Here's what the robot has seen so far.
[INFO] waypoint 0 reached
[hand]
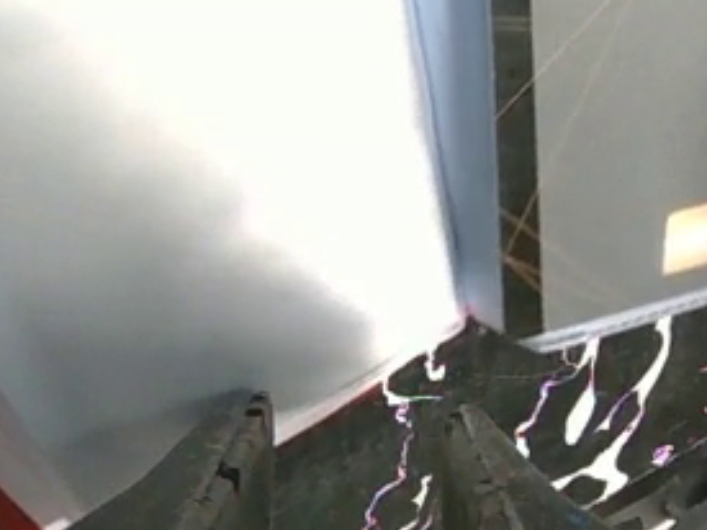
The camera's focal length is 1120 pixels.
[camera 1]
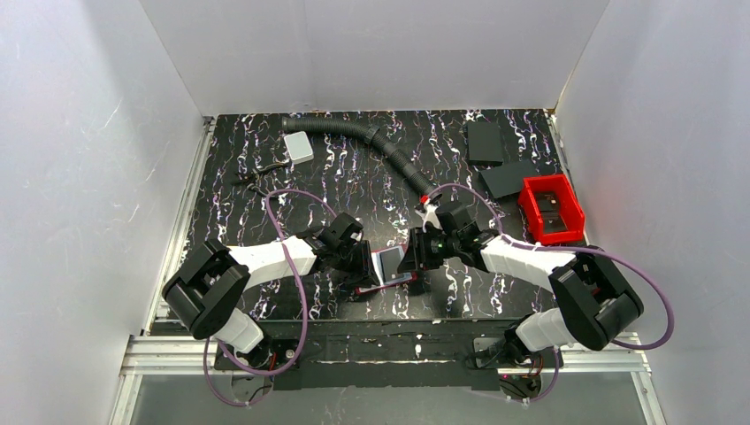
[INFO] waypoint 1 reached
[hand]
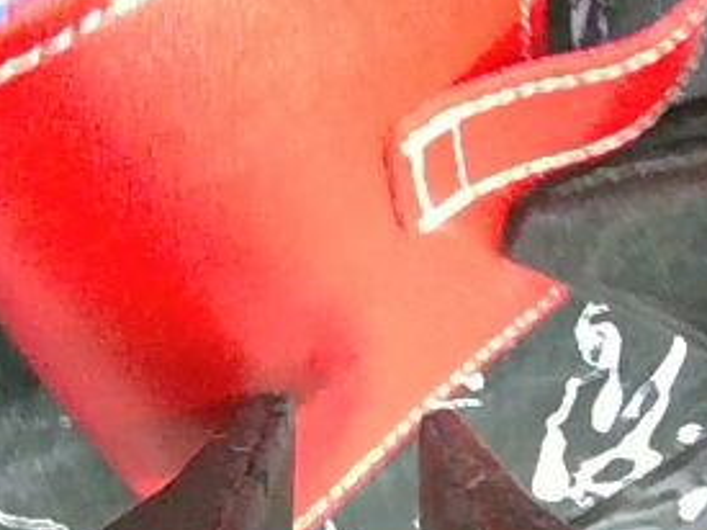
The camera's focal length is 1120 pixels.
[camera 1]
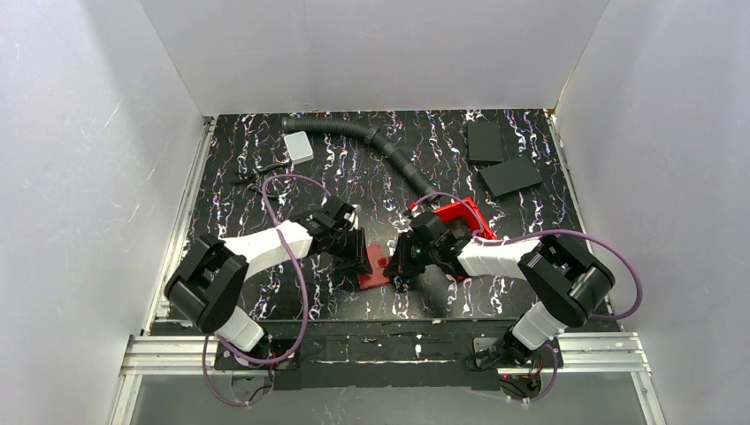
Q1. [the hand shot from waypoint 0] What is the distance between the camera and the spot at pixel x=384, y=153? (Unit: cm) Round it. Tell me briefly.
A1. About 13 cm from the camera.

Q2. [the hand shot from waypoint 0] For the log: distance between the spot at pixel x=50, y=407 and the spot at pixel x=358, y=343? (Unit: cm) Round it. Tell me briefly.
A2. Looks like 4 cm.

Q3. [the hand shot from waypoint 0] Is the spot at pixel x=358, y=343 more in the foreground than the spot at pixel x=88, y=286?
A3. No

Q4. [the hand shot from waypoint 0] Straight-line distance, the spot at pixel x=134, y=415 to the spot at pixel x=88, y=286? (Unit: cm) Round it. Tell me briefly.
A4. Around 2 cm.

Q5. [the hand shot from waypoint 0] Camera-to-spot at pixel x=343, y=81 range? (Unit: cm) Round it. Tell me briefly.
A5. About 12 cm from the camera.

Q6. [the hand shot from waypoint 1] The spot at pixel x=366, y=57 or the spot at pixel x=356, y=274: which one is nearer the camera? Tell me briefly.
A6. The spot at pixel x=366, y=57, I think.

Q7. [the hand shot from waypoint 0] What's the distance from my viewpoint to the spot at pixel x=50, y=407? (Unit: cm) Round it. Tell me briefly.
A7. Roughly 12 cm from the viewpoint.

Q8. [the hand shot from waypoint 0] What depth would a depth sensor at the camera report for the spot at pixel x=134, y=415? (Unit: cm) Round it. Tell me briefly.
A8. Maybe 13 cm.

